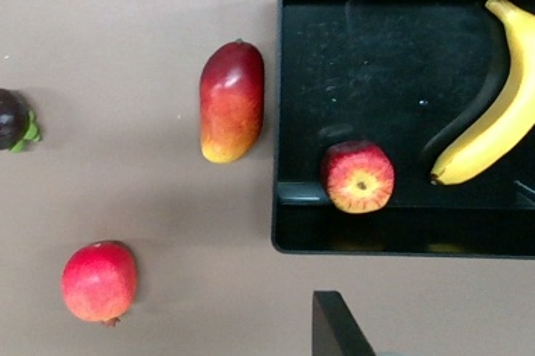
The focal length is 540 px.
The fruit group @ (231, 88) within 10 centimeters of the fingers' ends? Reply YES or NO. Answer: NO
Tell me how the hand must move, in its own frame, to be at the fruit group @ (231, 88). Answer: right: 4.8 centimeters / up: 4.5 centimeters / forward: 34.2 centimeters
